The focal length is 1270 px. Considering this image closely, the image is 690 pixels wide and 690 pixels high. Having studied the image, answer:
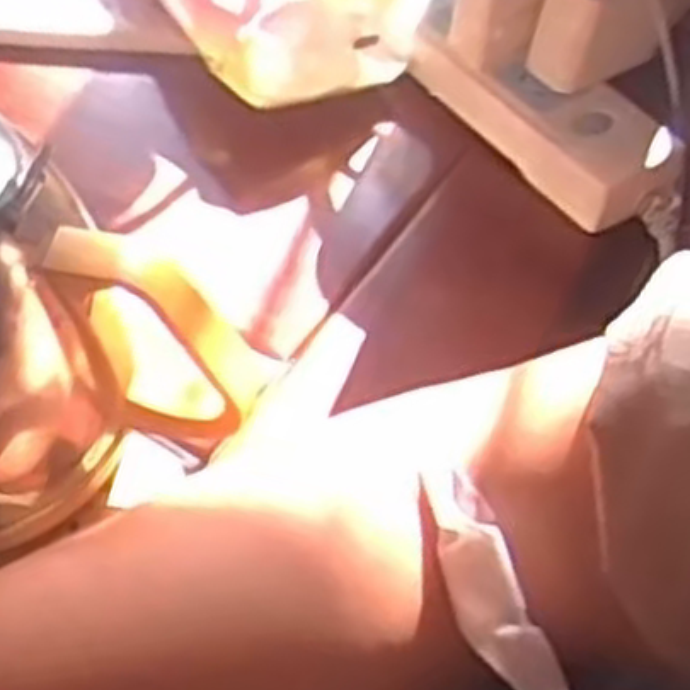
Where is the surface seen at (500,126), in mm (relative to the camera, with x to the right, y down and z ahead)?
(70, -99, 586)

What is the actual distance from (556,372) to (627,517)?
0.076 metres

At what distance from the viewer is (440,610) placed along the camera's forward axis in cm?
38.7

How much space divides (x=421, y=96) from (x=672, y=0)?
0.400ft

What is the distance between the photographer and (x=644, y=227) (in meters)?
0.572

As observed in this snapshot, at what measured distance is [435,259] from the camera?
22.23 inches

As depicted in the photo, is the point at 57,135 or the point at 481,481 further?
the point at 57,135

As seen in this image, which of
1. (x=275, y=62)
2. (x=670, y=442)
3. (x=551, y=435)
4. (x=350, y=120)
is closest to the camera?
(x=670, y=442)

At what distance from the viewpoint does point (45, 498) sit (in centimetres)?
45.3

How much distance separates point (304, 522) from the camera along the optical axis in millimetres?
387

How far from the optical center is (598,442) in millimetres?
348

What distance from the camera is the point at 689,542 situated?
0.340 meters

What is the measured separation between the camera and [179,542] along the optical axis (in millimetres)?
381

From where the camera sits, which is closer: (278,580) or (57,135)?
(278,580)

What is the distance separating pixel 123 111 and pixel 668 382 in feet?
1.148

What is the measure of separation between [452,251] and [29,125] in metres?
0.208

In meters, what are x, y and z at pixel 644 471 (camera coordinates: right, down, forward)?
(0.078, 0.033, 0.339)

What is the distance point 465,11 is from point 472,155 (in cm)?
6.6

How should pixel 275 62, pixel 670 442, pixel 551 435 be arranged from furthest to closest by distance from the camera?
pixel 275 62, pixel 551 435, pixel 670 442

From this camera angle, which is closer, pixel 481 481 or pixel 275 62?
pixel 481 481

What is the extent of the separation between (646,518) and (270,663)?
12.1 cm

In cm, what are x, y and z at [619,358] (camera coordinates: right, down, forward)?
(7.5, 0.4, 35.4)
